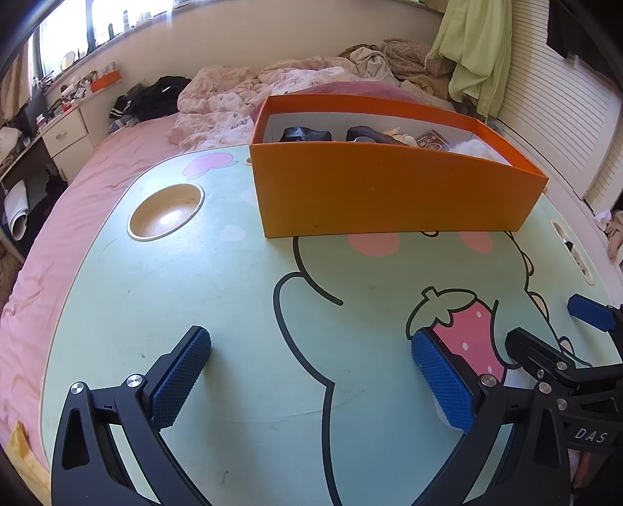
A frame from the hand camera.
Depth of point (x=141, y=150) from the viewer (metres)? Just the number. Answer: 0.617
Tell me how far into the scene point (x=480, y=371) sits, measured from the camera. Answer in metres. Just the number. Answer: 0.096
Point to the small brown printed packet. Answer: (x=430, y=139)
